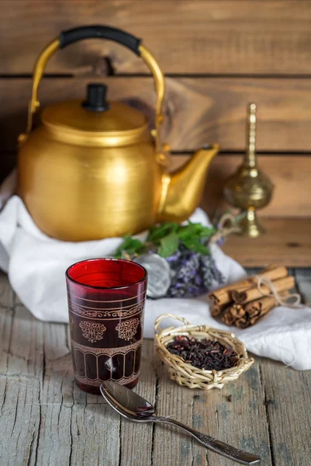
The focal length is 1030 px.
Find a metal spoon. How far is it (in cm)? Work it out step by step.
Pixel: (148, 415)
Endpoints: (100, 388), (258, 463)
Apparent size = √((258 - 100)² + (463 - 388)²) = 175 px
Physical size ≈ 12.8 cm
Distance = focal length · physical size / apparent size = 1030 · 12.8 / 175 = 75.3 cm
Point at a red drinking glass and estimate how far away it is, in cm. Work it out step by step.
Pixel: (106, 321)
Endpoints: (98, 394), (106, 259)
Apparent size = √((106 - 98)² + (394 - 259)²) = 135 px
Physical size ≈ 10.1 cm
Distance = focal length · physical size / apparent size = 1030 · 10.1 / 135 = 77.1 cm
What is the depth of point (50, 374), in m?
0.81
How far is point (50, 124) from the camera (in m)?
0.96
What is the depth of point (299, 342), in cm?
83.1
